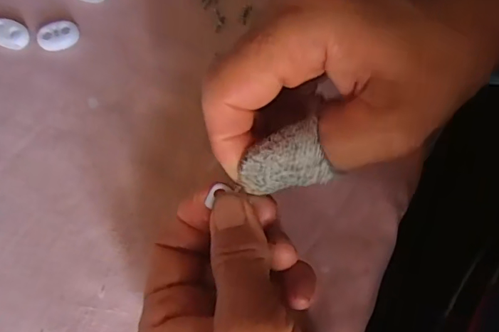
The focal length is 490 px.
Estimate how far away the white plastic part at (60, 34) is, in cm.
27.3
